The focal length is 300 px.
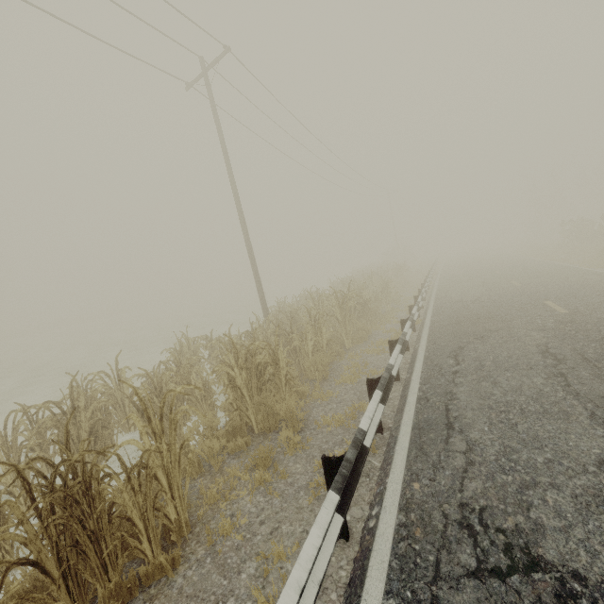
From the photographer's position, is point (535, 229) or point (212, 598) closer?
point (212, 598)

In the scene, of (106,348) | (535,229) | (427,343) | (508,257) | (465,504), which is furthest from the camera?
(535,229)

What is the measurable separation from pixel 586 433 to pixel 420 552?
263 centimetres

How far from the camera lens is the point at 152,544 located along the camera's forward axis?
3.16 meters

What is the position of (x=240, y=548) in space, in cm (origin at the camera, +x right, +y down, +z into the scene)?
(-66, 264, 322)

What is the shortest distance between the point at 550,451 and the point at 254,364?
4273mm

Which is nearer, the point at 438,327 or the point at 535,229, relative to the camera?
the point at 438,327

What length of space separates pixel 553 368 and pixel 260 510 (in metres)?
5.43

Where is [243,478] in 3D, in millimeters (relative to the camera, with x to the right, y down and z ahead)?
(-838, 2515, 4293)

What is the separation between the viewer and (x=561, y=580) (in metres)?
2.21

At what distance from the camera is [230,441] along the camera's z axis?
5.05 metres

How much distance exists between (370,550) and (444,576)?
64 cm

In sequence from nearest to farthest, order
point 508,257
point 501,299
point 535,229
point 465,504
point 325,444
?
point 465,504, point 325,444, point 501,299, point 508,257, point 535,229

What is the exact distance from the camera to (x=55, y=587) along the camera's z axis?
257 cm

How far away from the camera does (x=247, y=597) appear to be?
2.72 meters

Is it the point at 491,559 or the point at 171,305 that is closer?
the point at 491,559

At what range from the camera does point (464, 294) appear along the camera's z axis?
14.1 metres

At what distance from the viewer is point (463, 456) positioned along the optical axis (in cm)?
370

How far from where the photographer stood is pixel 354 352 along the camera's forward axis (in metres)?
9.25

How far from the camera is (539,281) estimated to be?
13773 mm
